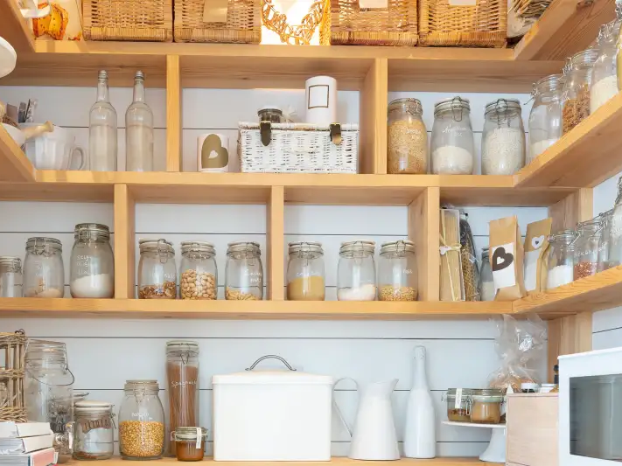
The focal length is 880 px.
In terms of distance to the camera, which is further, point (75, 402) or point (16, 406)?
point (75, 402)

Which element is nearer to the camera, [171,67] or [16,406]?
[16,406]

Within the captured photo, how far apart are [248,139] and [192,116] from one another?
1.09ft

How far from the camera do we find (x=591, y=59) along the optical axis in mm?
2046

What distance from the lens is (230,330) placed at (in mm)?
2673

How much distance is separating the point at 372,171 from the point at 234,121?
483mm

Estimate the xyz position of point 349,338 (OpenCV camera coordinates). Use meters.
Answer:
(0.12, 0.33, 2.69)

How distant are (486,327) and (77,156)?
1344mm

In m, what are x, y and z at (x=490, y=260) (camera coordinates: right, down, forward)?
(0.51, 0.08, 2.47)

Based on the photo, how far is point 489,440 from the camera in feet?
8.75

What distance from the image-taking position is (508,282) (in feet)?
7.80

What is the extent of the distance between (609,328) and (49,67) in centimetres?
175

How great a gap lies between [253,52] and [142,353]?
956 millimetres

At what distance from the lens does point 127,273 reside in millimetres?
2438

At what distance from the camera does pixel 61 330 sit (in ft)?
8.66

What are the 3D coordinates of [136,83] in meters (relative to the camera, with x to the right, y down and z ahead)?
(-0.51, -0.43, 2.55)

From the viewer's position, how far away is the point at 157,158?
8.94ft

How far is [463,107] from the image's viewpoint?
2.55 m

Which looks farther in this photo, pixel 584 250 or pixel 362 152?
pixel 362 152

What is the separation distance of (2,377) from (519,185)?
4.71 feet

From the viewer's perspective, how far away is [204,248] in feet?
8.21
